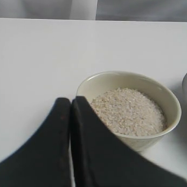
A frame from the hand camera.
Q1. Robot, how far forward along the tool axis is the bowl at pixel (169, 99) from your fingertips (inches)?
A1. 8.0 inches

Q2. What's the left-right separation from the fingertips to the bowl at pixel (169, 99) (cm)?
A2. 12.9 centimeters right

